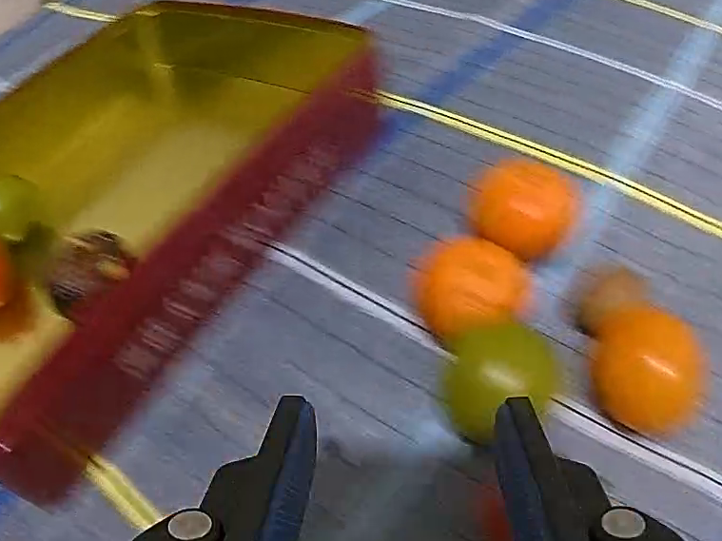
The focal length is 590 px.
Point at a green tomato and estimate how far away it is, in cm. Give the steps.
Location: (495, 376)
Opposite edges: (440, 406), (549, 343)
Size in pixels = √((549 - 440)² + (406 - 343)²) = 126 px
Real size ≈ 3.6 cm
Depth = focal length × real size / size in pixels = 590 × 3.6 / 126 = 16.9 cm
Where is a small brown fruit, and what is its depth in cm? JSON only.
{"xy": [609, 295], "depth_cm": 18.4}
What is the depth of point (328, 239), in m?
0.234
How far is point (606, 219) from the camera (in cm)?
23.3
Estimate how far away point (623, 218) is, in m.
0.233
